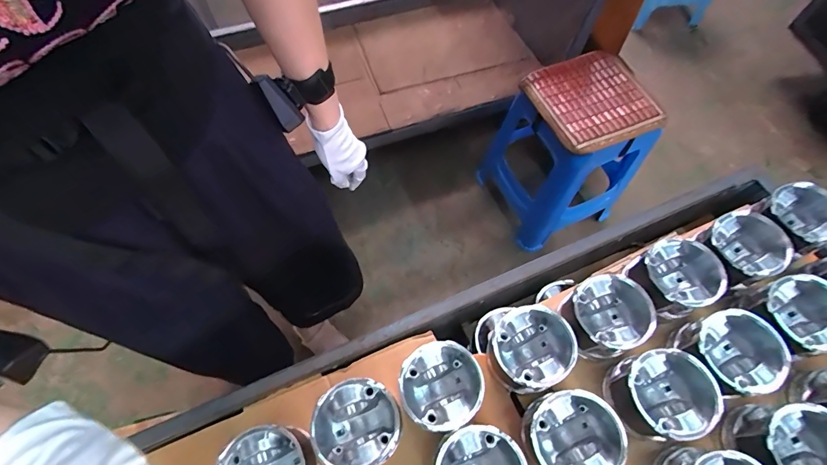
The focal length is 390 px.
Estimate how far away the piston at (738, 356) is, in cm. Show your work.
Edges: (699, 351), (790, 351)
Actual size: about 10.9 cm
Size in the image = 790 - 699 = 91 px
Depth = focal length * actual size / size in the image = 390 * 10.9 / 91 = 46.7 cm
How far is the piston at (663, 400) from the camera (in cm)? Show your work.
Edges: (603, 396), (723, 397)
Actual size: about 14.0 cm
Size in the image = sqrt((723 - 603)^2 + (397 - 396)^2) = 120 px
Depth = focal length * actual size / size in the image = 390 * 14.0 / 120 = 45.5 cm
